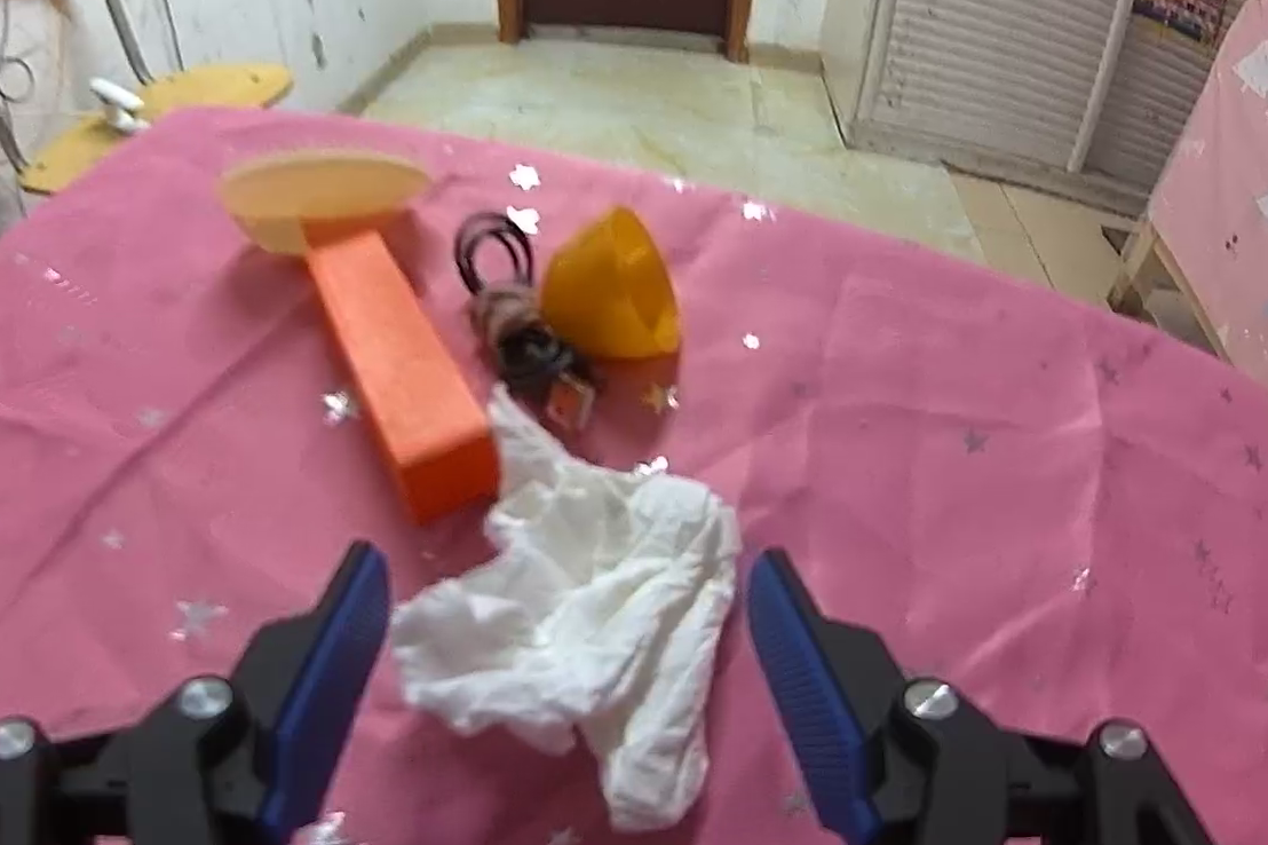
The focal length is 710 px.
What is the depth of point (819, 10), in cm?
211.0
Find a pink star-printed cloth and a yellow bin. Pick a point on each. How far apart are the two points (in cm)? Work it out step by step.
Pink star-printed cloth: at (1067, 516), depth ≈ 16.1 cm
Yellow bin: at (609, 299), depth ≈ 18.8 cm
Offset across the image ≈ 14.3 cm
Depth offset = 18.8 - 16.1 = 2.7 cm
Distance = √(offset across the image² + depth offset²) = √(14.3² + 2.7²) = 14.6 cm
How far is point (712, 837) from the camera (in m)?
0.12
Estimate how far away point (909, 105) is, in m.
1.73
